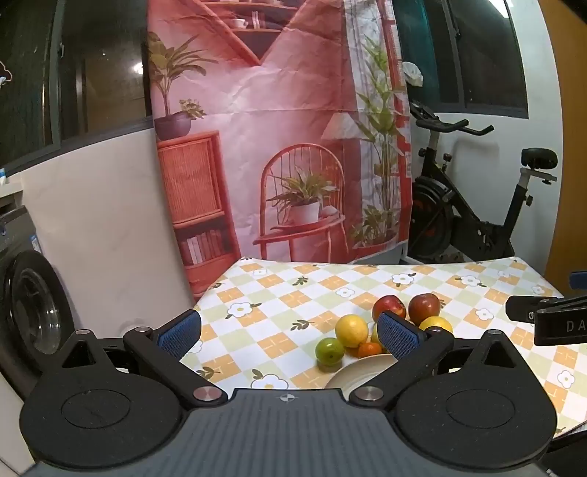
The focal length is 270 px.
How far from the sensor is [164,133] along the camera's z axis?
76.7cm

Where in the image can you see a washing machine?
(29,312)

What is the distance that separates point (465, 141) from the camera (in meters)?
1.33

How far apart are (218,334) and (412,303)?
1.223 ft

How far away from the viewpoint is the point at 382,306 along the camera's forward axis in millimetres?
453

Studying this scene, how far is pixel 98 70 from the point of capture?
33.71 inches

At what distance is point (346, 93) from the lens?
1048 mm

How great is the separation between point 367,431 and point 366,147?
129.6cm

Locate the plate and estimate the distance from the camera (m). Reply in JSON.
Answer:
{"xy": [361, 371], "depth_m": 0.368}

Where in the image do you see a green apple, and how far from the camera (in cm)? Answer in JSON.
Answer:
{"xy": [330, 350], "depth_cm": 39.3}

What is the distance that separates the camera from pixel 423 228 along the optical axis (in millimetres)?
1497

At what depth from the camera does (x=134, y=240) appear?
3.531ft

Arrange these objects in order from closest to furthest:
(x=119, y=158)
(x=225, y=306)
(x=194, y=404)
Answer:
(x=194, y=404)
(x=225, y=306)
(x=119, y=158)

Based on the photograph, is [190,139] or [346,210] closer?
[190,139]

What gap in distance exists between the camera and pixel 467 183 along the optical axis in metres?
1.40

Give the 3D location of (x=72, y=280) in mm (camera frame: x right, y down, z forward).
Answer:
(-982, 146, 962)

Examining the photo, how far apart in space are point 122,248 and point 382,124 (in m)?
1.34

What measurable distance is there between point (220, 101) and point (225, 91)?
0.04 meters

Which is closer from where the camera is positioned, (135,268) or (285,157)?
(285,157)

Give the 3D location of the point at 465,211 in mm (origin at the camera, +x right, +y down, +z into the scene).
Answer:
(938, -191, 1228)
